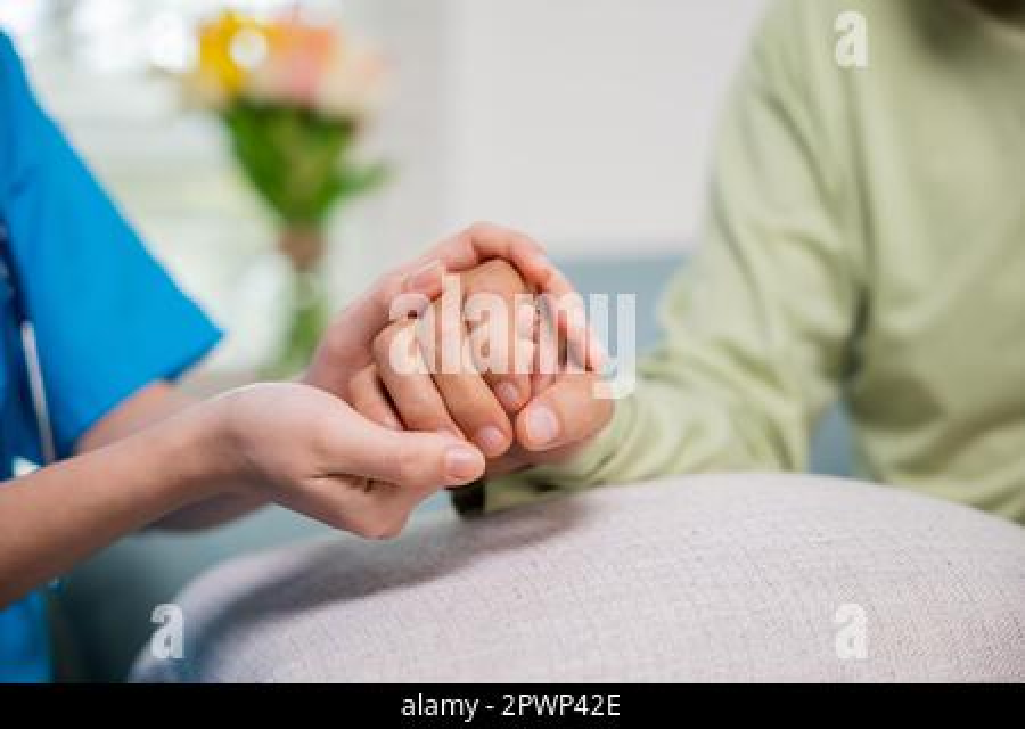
> Need the vase @ (x=301, y=301)'s length. Use m. Just the number.
0.18
> Need the blurred flower bouquet @ (x=292, y=140)'s length. Use m. Just the number.
0.39
> How far is the blurred flower bouquet @ (x=292, y=140) from where the picture was taken (m)? Just the number.
2.14
